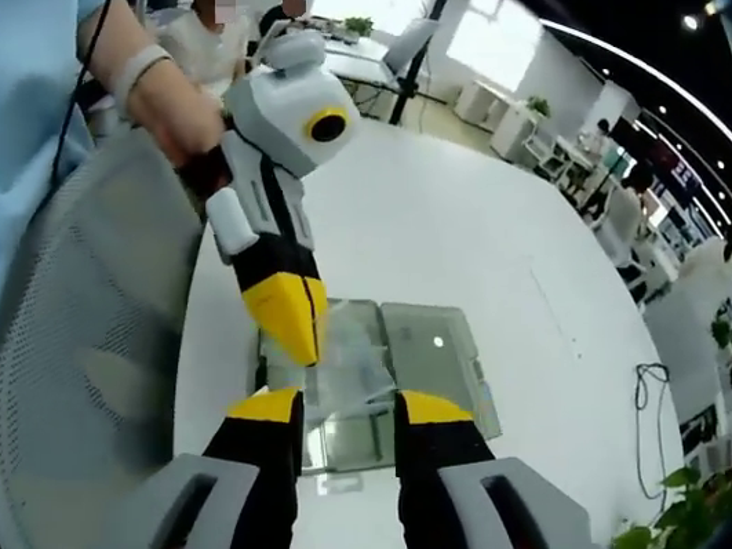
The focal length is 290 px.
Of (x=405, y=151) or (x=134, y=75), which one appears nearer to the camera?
(x=134, y=75)

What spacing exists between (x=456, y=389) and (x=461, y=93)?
4.915 metres

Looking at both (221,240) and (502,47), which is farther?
(502,47)

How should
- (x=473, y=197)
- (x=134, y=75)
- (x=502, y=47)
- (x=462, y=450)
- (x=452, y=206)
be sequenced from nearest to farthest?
(x=462, y=450), (x=134, y=75), (x=452, y=206), (x=473, y=197), (x=502, y=47)

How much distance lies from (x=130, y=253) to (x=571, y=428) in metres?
0.606

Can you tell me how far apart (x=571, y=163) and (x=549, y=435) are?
339.9 cm

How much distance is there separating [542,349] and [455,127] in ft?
12.581

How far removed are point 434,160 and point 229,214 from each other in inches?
26.09

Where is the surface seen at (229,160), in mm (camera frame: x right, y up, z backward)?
(-70, 58, -130)

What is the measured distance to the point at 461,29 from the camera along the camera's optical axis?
3102 mm

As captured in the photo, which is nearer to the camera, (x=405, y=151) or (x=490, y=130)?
(x=405, y=151)

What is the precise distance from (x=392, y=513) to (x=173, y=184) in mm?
411

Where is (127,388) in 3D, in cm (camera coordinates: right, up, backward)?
(-22.5, -11.3, -19.4)

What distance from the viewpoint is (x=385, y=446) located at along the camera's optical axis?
23.9 centimetres

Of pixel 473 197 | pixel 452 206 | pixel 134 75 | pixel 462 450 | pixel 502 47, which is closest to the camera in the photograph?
pixel 462 450

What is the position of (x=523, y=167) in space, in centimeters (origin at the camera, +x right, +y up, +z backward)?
(204.2, 134.5, -319.3)

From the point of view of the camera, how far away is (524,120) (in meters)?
2.760

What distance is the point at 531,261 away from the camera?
0.542m

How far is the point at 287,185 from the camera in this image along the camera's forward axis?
0.183 m

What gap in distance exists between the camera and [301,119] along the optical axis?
145 mm

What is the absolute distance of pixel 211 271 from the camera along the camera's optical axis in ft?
0.988

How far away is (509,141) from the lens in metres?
3.028

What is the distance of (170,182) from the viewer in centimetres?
26.5
